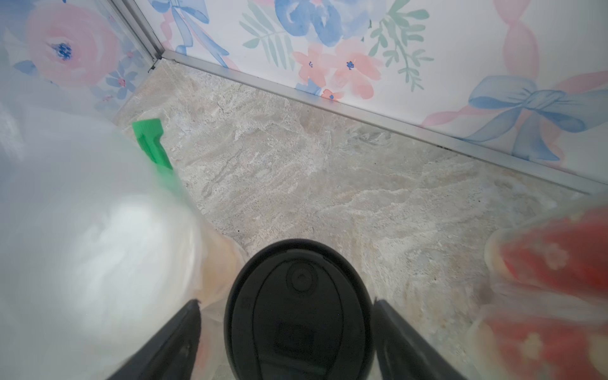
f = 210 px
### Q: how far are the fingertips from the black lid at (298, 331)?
1.1 in

